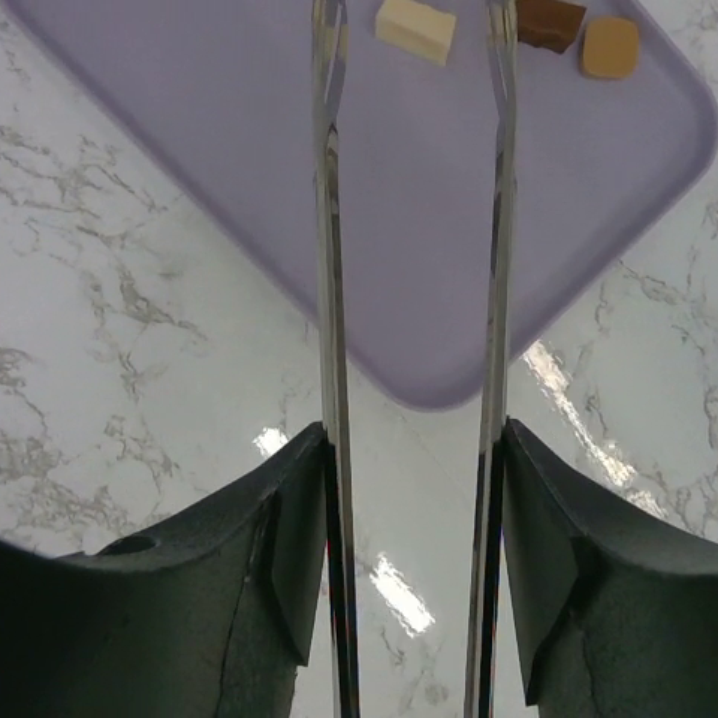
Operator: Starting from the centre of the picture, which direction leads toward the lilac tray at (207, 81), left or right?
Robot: left
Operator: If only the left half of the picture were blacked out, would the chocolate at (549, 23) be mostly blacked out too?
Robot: no
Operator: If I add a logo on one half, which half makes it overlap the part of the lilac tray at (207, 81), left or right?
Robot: left
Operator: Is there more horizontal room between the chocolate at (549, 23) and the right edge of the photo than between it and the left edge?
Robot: no
